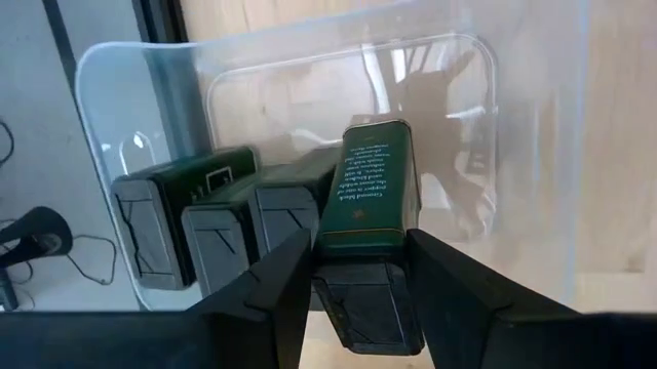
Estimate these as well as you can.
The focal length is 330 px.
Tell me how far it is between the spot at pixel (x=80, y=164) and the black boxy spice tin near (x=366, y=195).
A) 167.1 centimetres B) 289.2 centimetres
A) 167.1 centimetres
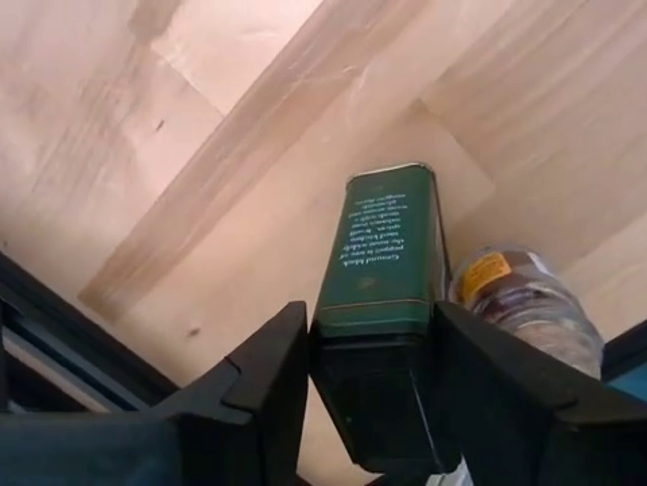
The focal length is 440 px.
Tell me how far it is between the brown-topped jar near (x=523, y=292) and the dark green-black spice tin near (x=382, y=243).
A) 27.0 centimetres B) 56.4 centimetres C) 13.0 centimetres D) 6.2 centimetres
D) 6.2 centimetres
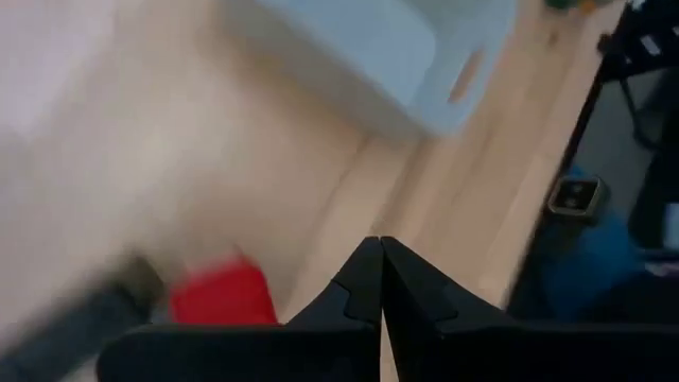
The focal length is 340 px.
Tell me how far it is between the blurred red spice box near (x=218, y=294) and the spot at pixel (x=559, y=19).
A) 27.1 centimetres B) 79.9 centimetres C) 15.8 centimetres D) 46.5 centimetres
D) 46.5 centimetres
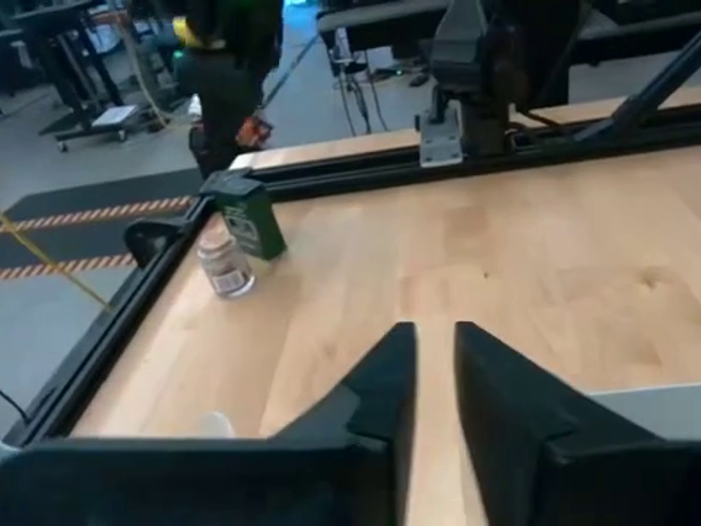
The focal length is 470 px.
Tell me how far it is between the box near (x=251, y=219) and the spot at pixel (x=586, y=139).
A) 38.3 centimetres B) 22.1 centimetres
A) 38.3 centimetres
